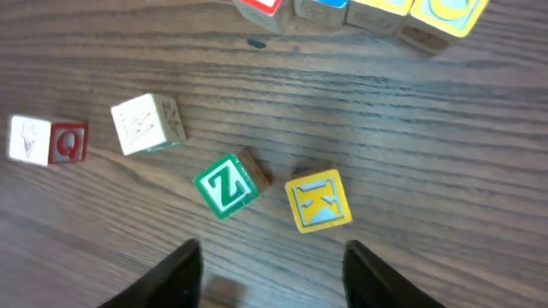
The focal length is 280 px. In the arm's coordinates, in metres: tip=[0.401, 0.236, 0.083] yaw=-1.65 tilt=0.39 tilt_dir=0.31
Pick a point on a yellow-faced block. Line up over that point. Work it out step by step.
Yellow-faced block: pixel (318, 200)
Where the gripper would land: (288, 209)
Offset right in the image ≈ 0.016 m
Offset up in the image ≈ 0.006 m
Image right, in the arm's axes = (cos(yaw), sin(yaw)) = (cos(-1.65), sin(-1.65)) = (-0.079, -0.997)
Image up, in the arm's axes = (-sin(yaw), cos(yaw)) = (0.997, -0.079)
Move = offset right * image right + offset up * image up = 0.016 * (-0.079, -0.997) + 0.006 * (0.997, -0.079) = (0.005, -0.016) m
Goal = tip + move = (0.401, 0.236) + (0.005, -0.016) = (0.406, 0.220) m
Length of the move = sqrt(0.005^2 + (-0.016)^2) = 0.017 m
Already lined up (within 0.02 m)? 0.017 < 0.02, so yes
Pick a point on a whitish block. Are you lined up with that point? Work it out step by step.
Whitish block: pixel (147, 123)
Where the gripper would land: (288, 209)
Offset right in the image ≈ -0.085 m
Offset up in the image ≈ 0.046 m
Image right, in the arm's axes = (cos(yaw), sin(yaw)) = (cos(-1.65), sin(-1.65)) = (-0.079, -0.997)
Image up, in the arm's axes = (-sin(yaw), cos(yaw)) = (0.997, -0.079)
Move = offset right * image right + offset up * image up = -0.085 * (-0.079, -0.997) + 0.046 * (0.997, -0.079) = (0.053, 0.081) m
Goal = tip + move = (0.401, 0.236) + (0.053, 0.081) = (0.454, 0.317) m
Length of the move = sqrt(0.053^2 + 0.081^2) = 0.097 m
Lined up (within 0.02 m)? 0.097 >= 0.02, so no
